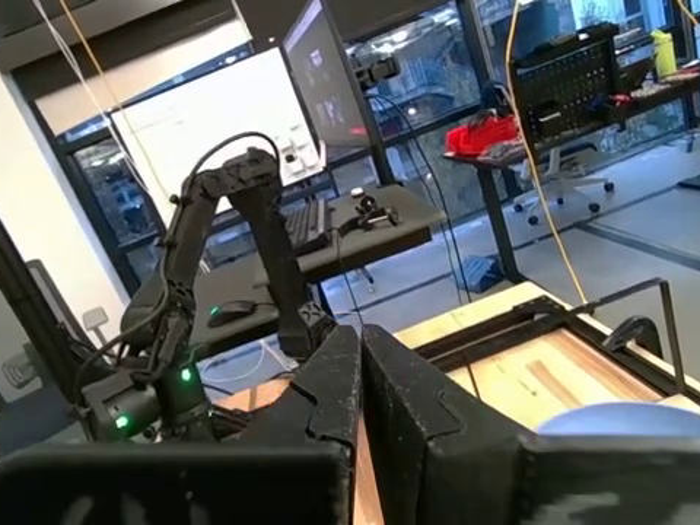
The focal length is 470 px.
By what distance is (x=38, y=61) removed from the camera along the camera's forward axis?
310.2 centimetres

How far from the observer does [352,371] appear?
0.258ft

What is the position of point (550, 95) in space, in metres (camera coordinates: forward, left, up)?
(2.156, -0.883, 0.740)

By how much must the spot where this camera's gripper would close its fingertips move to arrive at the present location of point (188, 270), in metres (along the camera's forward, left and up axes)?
(0.434, 0.192, 0.009)

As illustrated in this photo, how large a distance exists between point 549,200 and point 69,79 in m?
3.568

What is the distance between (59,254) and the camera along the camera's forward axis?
314.6 centimetres

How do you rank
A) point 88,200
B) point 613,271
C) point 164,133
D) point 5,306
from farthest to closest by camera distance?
point 88,200
point 164,133
point 613,271
point 5,306

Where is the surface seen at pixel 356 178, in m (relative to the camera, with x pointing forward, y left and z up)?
(3.490, -0.042, 0.616)

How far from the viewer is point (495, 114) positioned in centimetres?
270.5

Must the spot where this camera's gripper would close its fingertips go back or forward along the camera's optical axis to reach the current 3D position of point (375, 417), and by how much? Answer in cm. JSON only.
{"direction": "back", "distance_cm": 2.3}

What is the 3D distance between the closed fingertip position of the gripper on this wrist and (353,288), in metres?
3.439

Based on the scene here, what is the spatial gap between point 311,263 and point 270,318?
155 mm

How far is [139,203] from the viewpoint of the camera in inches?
135.25

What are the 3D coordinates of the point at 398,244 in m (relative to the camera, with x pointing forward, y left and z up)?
(1.053, -0.105, 0.040)

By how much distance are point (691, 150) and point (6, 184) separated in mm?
4914

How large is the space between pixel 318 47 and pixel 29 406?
2.136m

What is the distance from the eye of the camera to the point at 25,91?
123.67 inches

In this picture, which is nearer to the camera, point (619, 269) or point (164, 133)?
point (619, 269)

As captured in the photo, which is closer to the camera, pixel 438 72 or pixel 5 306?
pixel 5 306

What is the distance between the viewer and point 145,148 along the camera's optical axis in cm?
305.0

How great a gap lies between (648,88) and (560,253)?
38.93 inches

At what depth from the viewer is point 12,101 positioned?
301.5 centimetres

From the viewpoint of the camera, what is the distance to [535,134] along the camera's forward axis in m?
2.216

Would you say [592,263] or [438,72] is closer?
[592,263]

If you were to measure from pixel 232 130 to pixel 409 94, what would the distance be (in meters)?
1.349

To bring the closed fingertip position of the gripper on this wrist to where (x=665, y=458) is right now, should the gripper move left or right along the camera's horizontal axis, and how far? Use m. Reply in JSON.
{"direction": "right", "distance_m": 0.021}

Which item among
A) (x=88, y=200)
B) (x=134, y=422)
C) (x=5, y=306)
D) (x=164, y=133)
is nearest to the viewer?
(x=134, y=422)
